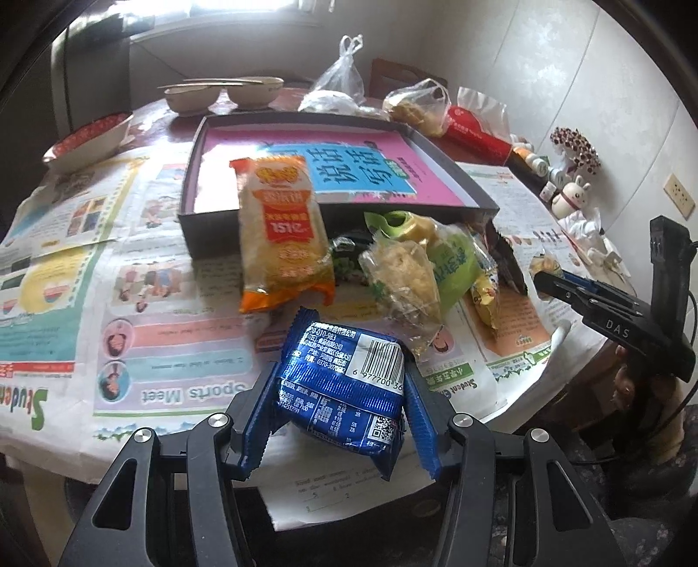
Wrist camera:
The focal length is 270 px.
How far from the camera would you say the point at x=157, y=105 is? about 40 centimeters
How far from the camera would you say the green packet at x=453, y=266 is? about 18 centimeters
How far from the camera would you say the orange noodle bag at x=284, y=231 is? about 13 centimeters
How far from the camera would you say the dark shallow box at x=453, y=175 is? about 30 centimeters
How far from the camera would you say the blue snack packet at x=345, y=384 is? about 10 centimeters
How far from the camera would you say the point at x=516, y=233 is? about 31 centimeters
